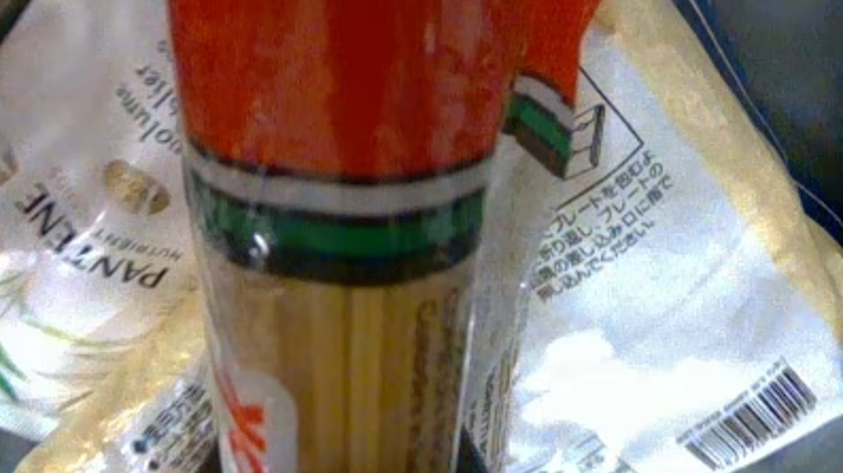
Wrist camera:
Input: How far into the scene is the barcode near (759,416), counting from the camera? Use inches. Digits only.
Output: 5.4
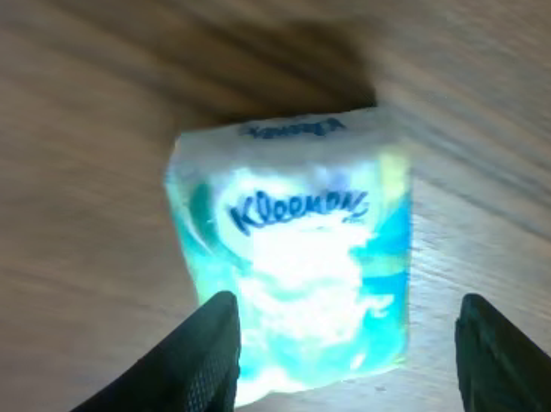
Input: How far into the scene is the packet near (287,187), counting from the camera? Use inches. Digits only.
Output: 4.0
